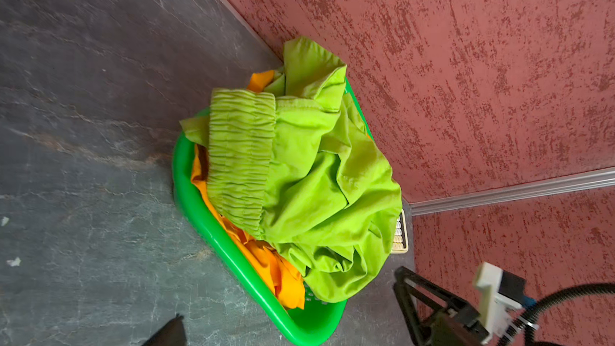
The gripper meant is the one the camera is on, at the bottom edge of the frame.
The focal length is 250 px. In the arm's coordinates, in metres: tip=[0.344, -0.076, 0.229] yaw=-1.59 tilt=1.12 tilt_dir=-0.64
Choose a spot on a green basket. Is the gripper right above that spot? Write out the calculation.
Green basket: at (308, 325)
Going straight down, the gripper lands at: (119, 306)
Offset right in the picture ≈ 0.159 m
Offset up in the picture ≈ -0.024 m
Picture right, in the arm's axes = (cos(yaw), sin(yaw)) = (cos(-1.59), sin(-1.59)) = (-0.019, -1.000)
Picture up, in the arm's axes = (-sin(yaw), cos(yaw)) = (1.000, -0.019)
Move = offset right × picture right + offset up × picture up = 0.159 × (-0.019, -1.000) + (-0.024) × (1.000, -0.019) = (-0.027, -0.159) m
Goal = tip + move = (0.344, -0.076) + (-0.027, -0.159) = (0.317, -0.235) m
Distance to move = √((-0.027)² + (-0.159)²) = 0.161 m
Lined up (within 0.02 m)? 0.161 ≥ 0.02, so no
